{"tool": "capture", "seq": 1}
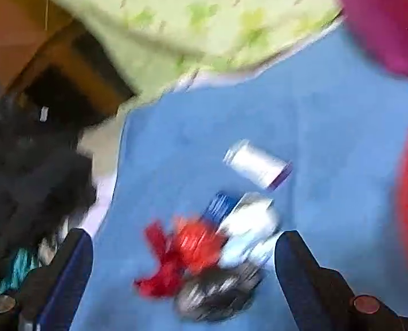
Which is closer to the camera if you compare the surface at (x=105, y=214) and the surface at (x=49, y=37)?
The surface at (x=105, y=214).
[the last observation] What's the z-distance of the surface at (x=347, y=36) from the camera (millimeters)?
~680 millimetres.
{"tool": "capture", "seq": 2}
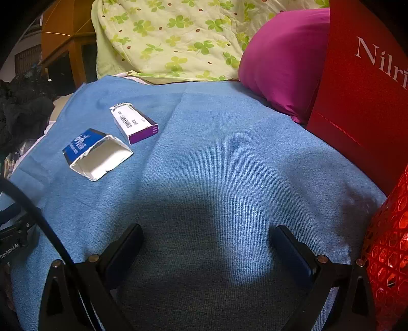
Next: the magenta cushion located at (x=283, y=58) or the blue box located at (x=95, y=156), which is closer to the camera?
The blue box.
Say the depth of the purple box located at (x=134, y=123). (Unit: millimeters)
~192 millimetres.
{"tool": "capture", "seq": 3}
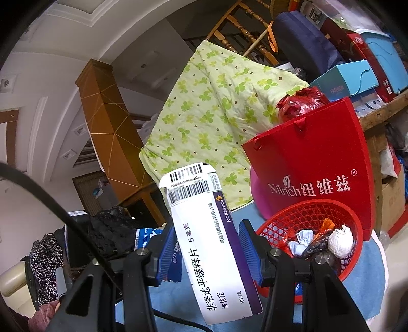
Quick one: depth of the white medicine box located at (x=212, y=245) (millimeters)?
~95 millimetres.
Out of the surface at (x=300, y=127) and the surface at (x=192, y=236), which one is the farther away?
The surface at (x=300, y=127).
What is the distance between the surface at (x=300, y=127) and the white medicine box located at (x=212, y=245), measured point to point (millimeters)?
~277 millimetres.
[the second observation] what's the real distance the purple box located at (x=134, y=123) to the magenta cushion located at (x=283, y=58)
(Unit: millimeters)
~293 millimetres.
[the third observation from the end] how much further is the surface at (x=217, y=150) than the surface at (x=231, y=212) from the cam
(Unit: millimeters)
~263 millimetres.
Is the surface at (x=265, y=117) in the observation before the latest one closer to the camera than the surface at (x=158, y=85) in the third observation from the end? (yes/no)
Yes.
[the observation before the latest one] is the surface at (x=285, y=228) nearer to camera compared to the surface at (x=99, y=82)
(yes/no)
Yes.
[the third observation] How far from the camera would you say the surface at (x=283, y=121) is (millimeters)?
~471 millimetres.
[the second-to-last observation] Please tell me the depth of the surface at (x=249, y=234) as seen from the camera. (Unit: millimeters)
~105 millimetres.
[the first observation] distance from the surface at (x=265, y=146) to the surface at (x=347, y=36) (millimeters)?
~324 millimetres.
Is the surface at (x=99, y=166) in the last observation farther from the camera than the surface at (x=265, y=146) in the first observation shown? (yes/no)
Yes.
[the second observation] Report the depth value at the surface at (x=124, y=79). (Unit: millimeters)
~437 millimetres.
